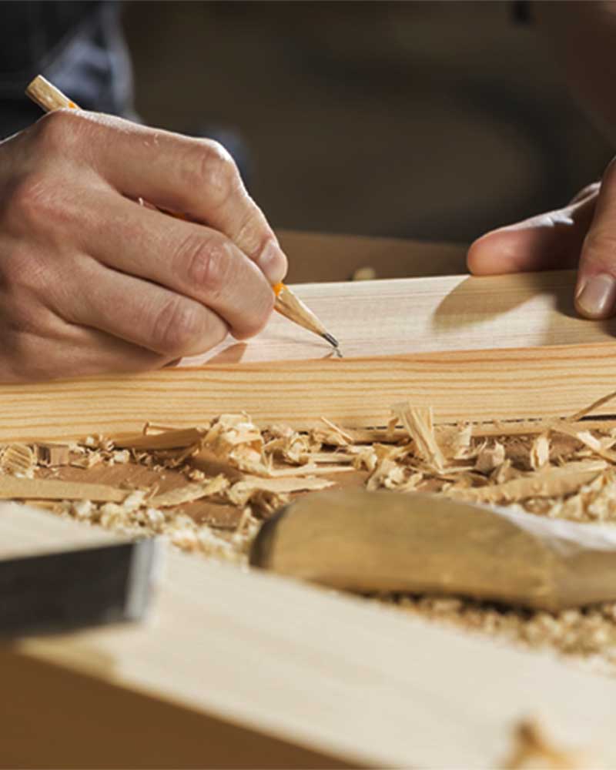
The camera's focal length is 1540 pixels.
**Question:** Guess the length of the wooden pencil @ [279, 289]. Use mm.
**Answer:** approximately 136 millimetres

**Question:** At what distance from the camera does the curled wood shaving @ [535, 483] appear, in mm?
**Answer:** approximately 466 millimetres

